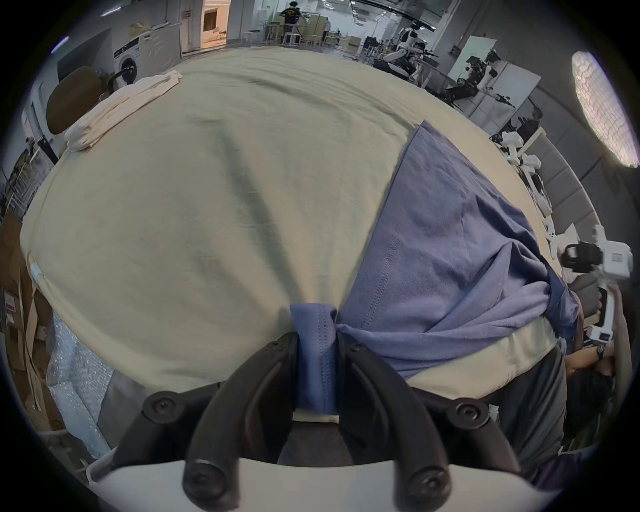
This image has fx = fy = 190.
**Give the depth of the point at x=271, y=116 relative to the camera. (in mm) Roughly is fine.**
173 mm.

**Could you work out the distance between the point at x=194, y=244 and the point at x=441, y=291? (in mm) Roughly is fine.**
184 mm.

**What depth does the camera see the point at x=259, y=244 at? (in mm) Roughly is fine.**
114 mm.

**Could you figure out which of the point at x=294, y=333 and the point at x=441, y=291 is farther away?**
The point at x=441, y=291.

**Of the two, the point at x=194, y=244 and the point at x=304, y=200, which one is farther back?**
The point at x=304, y=200.

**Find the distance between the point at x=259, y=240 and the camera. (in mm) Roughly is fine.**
115 mm.

